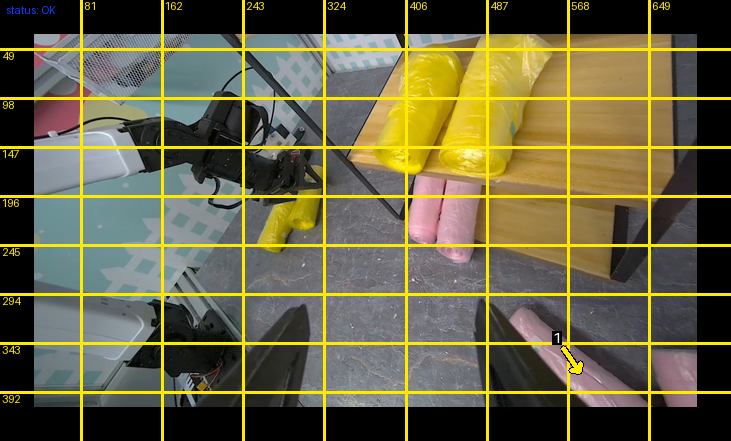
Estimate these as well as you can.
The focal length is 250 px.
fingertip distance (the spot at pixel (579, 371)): 0.244 m
